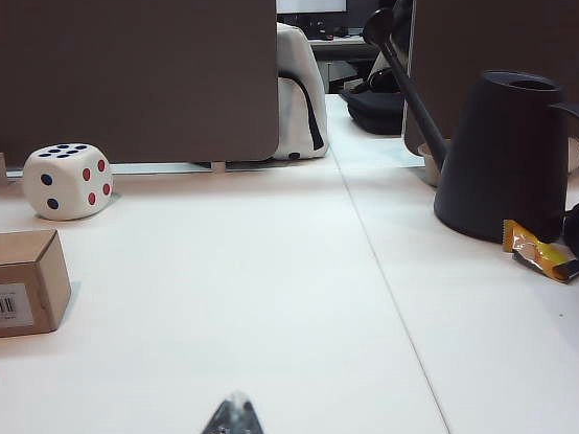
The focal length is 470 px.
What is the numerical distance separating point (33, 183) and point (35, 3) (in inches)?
10.40

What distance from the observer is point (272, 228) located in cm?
58.2

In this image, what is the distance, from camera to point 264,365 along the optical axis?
1.176 ft

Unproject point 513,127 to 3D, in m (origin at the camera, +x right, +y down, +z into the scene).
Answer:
(0.234, -0.094, 0.503)

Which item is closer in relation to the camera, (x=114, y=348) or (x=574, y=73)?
(x=114, y=348)

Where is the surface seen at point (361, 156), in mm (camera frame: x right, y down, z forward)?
(129, -110, 860)

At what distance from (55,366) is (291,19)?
4127mm

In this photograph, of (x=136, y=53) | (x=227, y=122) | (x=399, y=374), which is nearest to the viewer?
(x=399, y=374)

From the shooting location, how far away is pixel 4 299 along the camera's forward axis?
380 mm

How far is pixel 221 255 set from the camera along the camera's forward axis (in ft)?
1.708

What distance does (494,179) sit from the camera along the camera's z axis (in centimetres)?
52.1

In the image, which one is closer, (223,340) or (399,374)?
(399,374)

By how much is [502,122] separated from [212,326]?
36.3cm

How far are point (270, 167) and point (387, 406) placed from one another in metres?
0.535

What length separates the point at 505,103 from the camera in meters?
0.503

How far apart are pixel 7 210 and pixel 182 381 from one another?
44.8 cm

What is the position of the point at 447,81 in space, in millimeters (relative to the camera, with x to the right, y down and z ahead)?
(234, -201, 709)

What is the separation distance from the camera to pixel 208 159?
771mm

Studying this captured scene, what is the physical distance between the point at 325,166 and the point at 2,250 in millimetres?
523

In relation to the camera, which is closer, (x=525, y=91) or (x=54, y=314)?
(x=54, y=314)

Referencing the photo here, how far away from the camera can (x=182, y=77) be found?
713mm

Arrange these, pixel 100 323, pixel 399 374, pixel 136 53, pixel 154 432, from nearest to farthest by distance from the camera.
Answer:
pixel 154 432
pixel 399 374
pixel 100 323
pixel 136 53

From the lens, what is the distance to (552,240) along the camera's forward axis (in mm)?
529
